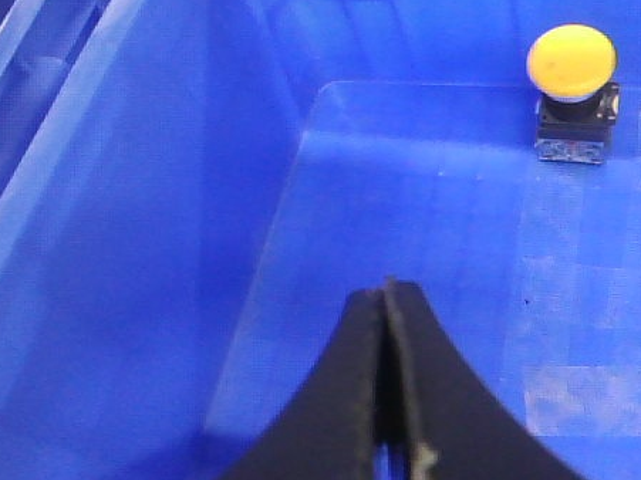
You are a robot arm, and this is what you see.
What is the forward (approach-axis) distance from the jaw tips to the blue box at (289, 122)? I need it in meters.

Around 0.279 m.

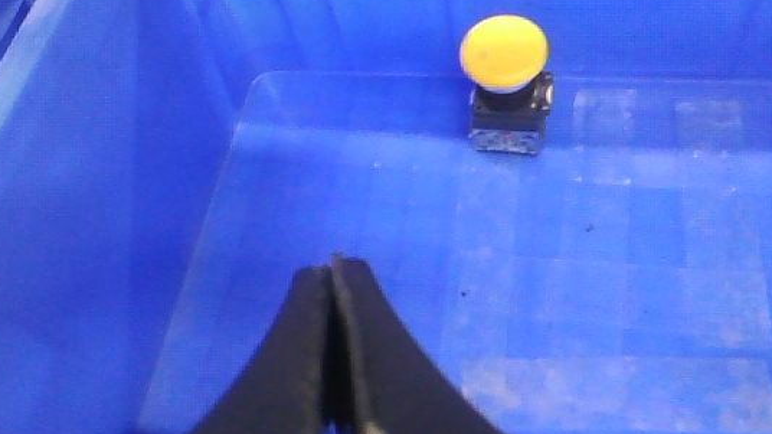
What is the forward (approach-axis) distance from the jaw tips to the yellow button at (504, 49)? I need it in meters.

Around 0.199 m.

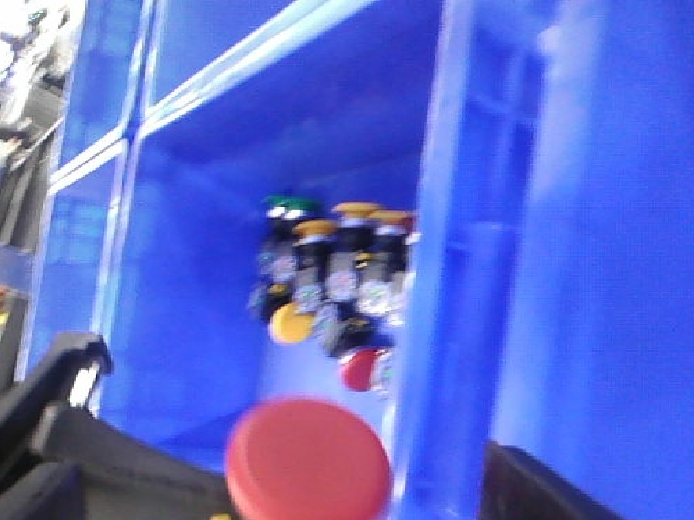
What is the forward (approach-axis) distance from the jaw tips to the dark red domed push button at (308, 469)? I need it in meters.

Around 0.023 m.

